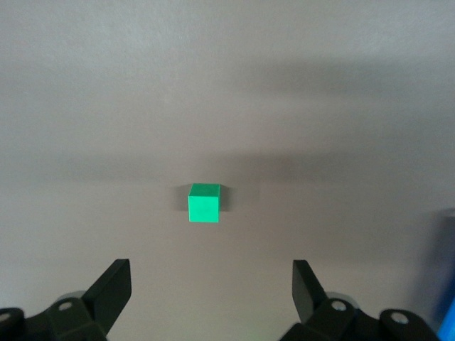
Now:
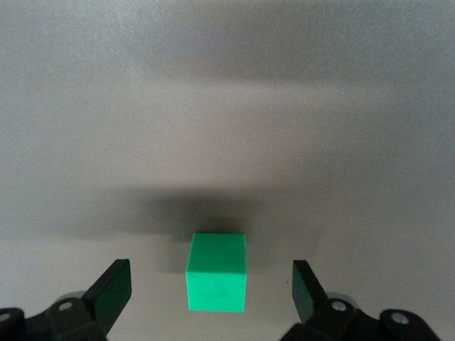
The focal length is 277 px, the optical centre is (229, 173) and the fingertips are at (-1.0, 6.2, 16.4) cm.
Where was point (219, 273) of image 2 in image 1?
[204, 197]
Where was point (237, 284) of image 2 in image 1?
[214, 203]
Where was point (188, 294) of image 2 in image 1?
[186, 210]
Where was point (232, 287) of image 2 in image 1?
[211, 205]
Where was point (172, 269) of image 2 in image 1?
[176, 207]
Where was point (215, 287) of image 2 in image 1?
[203, 205]
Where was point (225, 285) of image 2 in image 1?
[208, 204]
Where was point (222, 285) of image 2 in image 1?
[207, 204]
